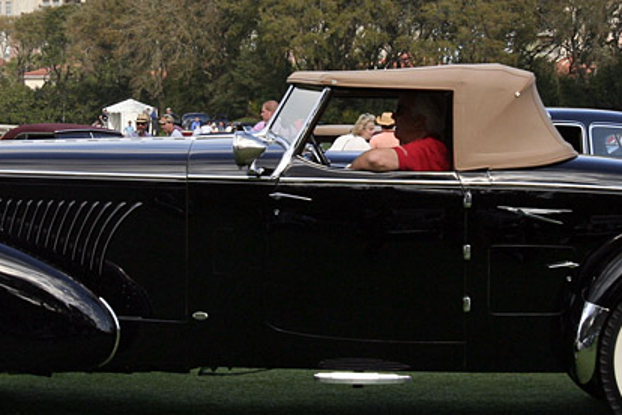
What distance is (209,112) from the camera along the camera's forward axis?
7856cm

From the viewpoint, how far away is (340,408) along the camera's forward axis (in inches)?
268

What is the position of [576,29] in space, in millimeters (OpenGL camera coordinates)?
(15336, 10305, -78008)

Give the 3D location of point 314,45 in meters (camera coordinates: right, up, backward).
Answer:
(0.19, 8.37, -69.73)

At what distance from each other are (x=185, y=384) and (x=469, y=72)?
246 centimetres

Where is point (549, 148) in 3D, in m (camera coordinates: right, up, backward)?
(1.07, 0.27, -6.06)

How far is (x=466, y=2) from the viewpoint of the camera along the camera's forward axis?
71381 millimetres

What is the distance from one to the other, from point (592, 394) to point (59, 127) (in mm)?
15493

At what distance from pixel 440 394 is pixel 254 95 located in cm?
6902

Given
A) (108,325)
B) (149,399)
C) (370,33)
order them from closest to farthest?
(108,325)
(149,399)
(370,33)

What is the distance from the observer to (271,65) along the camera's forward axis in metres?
73.8

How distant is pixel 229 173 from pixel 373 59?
65332 mm

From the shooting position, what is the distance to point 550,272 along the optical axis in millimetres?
5970

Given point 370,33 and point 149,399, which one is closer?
point 149,399

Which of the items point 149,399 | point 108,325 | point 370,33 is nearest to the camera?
point 108,325

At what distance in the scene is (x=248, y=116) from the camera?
76.2 metres

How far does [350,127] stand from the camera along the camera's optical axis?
297 inches

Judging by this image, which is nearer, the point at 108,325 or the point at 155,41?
the point at 108,325

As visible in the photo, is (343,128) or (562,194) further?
(343,128)

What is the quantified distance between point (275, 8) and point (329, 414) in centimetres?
6531

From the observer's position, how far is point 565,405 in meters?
6.91

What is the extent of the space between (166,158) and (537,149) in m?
1.65

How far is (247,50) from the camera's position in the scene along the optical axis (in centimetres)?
7647
